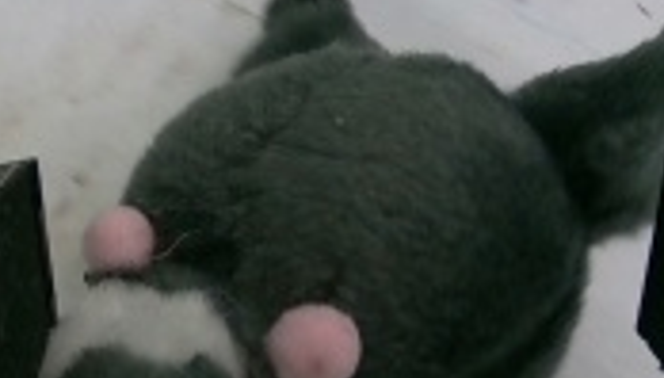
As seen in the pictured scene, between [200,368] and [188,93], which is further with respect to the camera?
[188,93]

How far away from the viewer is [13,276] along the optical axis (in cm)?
9.1

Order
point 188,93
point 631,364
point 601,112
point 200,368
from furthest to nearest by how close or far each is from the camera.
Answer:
point 188,93, point 631,364, point 601,112, point 200,368

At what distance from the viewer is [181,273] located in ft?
0.317

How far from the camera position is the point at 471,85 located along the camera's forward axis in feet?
0.351

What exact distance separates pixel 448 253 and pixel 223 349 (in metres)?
0.032

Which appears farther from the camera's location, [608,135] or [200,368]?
[608,135]

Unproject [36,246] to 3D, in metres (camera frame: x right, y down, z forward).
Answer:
(-0.036, 0.007, 0.099)

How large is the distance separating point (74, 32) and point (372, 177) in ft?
0.344

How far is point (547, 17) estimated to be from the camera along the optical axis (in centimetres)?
19.8

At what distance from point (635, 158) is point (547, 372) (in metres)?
0.031

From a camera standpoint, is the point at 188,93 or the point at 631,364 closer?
the point at 631,364

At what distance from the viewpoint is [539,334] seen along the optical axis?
106mm

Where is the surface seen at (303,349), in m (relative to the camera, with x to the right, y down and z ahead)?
(-0.003, 0.018, 0.093)

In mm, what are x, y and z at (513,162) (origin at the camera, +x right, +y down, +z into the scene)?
(21, -3, 101)

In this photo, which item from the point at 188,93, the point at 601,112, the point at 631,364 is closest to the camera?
the point at 601,112

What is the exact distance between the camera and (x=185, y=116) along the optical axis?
0.368 feet

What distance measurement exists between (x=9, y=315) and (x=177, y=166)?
0.027 m

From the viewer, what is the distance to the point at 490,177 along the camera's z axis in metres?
0.101

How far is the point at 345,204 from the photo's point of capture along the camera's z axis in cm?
9.8

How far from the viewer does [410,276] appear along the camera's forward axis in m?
0.105
